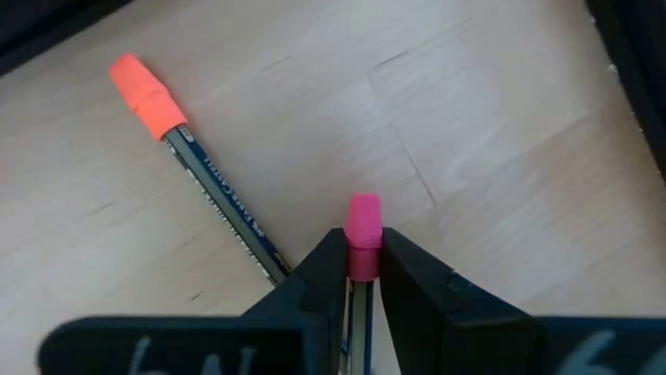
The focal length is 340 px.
What's the actual width across the orange eraser located at column 144, row 93? [inches]
Answer:
about 0.4 inches
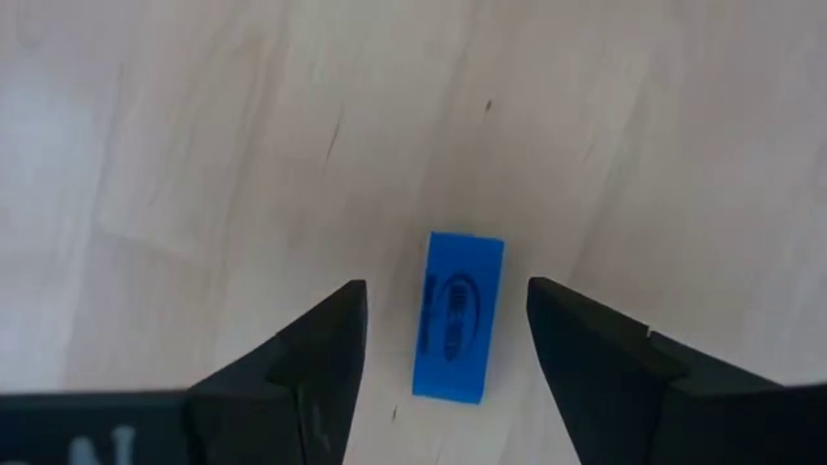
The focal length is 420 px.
What's the actual width across the small blue rectangular rubber eraser? [inches]
Answer:
about 0.8 inches
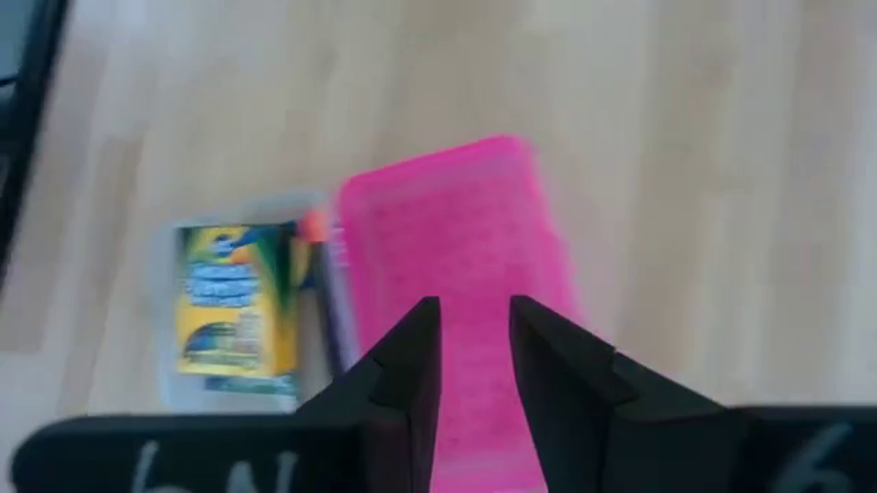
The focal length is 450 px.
What's the actual width across the green-yellow crayon box? [inches]
Answer:
about 2.9 inches
